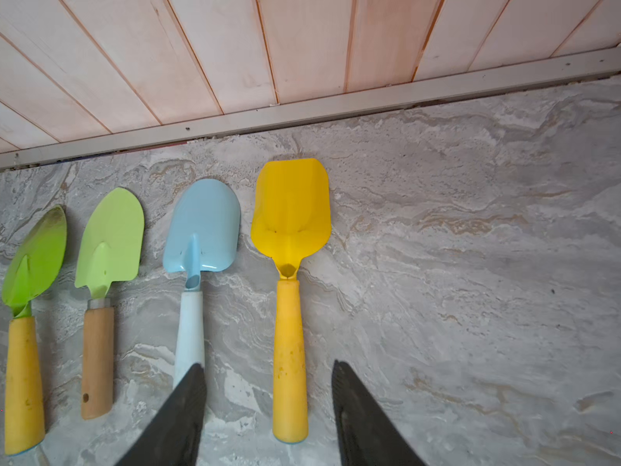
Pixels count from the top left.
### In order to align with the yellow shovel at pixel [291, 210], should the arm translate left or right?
Right

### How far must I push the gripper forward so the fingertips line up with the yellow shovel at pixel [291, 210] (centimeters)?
12.8 cm

